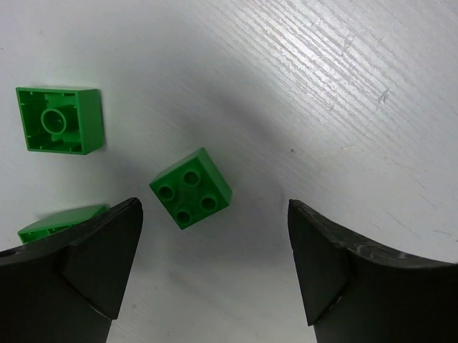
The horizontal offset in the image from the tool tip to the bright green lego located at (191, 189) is 11 millimetres to the left.
